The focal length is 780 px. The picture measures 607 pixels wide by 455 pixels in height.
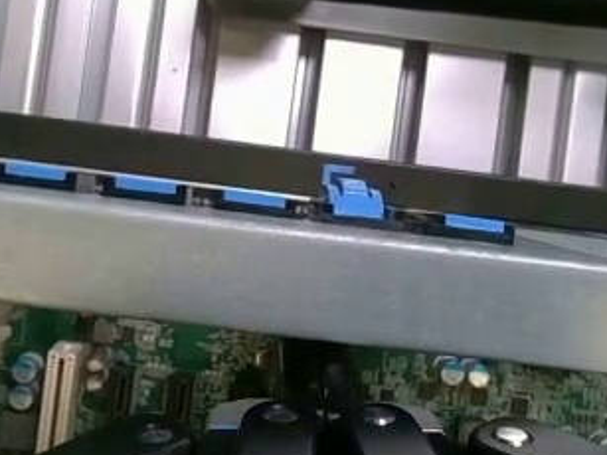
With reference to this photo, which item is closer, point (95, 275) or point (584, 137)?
point (95, 275)

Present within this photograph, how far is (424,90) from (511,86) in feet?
0.111

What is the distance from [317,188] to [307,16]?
6.4 cm

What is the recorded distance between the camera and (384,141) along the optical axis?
0.294 metres

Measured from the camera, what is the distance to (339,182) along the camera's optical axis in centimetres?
16.5

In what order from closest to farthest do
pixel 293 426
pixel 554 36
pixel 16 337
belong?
pixel 293 426
pixel 16 337
pixel 554 36

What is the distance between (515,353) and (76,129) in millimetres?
190

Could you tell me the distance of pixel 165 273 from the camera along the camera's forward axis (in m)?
0.119

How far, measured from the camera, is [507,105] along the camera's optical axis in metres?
0.299

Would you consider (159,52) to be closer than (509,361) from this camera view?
No

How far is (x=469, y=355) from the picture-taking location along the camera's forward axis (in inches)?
4.94

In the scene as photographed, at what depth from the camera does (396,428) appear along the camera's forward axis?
117mm

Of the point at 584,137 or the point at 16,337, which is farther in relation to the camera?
the point at 584,137

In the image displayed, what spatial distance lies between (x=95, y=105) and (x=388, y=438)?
0.203 metres

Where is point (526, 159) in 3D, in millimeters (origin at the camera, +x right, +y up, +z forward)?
(85, 26, 301)

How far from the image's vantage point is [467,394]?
284 mm

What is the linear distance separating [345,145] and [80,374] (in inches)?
4.93

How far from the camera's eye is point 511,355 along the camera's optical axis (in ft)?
0.412

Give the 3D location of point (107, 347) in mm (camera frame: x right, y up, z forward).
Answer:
(-68, -41, 271)

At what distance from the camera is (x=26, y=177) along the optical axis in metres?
0.136

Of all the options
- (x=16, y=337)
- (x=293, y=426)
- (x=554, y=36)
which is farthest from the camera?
(x=554, y=36)

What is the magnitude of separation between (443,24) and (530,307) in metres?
0.187

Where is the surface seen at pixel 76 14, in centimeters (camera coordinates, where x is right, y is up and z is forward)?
(-8.4, 7.9, 27.8)
